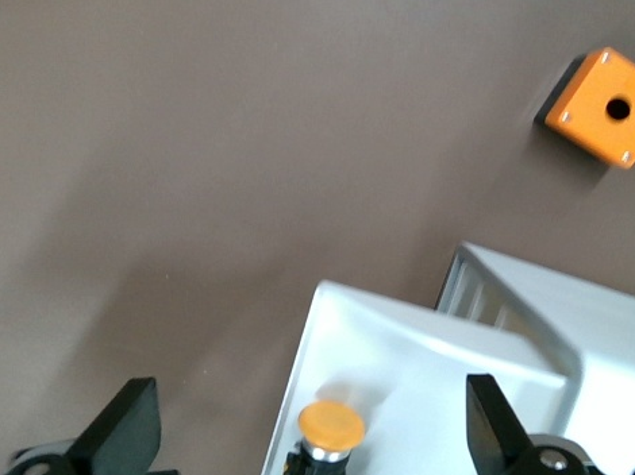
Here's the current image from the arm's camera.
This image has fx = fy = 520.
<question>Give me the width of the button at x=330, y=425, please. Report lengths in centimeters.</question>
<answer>3.5 centimeters.</answer>
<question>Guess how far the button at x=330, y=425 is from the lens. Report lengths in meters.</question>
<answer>0.297 meters.</answer>
